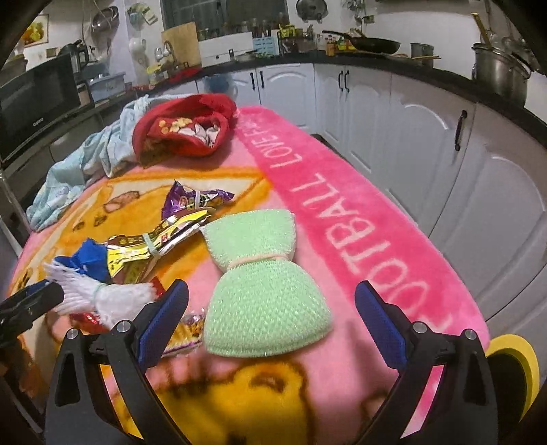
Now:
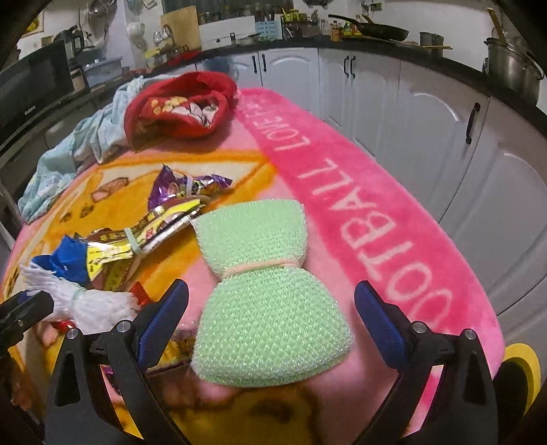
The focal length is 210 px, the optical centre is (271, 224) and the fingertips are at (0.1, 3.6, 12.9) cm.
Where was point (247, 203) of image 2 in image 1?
[246, 213]
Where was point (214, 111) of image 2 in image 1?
[216, 132]
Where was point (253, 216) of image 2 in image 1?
[251, 222]
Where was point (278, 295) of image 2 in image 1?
[270, 280]
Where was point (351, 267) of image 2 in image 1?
[334, 263]
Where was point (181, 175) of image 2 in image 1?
[190, 190]
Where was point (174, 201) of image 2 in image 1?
[184, 212]
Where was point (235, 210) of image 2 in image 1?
[237, 218]
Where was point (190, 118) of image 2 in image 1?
[195, 138]
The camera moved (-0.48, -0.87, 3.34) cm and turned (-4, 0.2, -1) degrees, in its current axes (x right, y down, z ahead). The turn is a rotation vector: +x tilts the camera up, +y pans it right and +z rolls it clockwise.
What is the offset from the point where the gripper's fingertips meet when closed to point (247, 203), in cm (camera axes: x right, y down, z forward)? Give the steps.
Match in image 1: (246, 213)
Lens distortion: small
Corrected for the turn = (246, 213) rotated by (4, -0.2, 1) degrees = (245, 198)
Parallax in y = 198 − 203 = -5 px, too small to triangulate
Depth by eye ≈ 15.0 cm
Right of the camera = (x − centre x) × depth / focal length = (247 − 271) × 15.0 / 210 = -1.7 cm
Down from the camera = (y − centre y) × depth / focal length = (203 − 224) × 15.0 / 210 = -1.5 cm
From the fingertips = (right, down, depth) − fingertips = (-1.7, -1.5, 15.0) − (0.1, 3.6, 12.9) = (-1.8, -5.1, 2.1) cm
Between the fingers? no
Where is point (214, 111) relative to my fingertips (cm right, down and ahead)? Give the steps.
Match in image 1: (216, 132)
Lens distortion: too large to triangulate
Depth by eye ≈ 26.3 cm
Right of the camera ≈ -8.2 cm
Down from the camera ≈ -16.3 cm
From the fingertips = (right, down, depth) − fingertips = (-8.2, -16.3, 26.3) − (0.1, 3.6, 12.9) = (-8.3, -19.9, 13.4) cm
Between the fingers? no
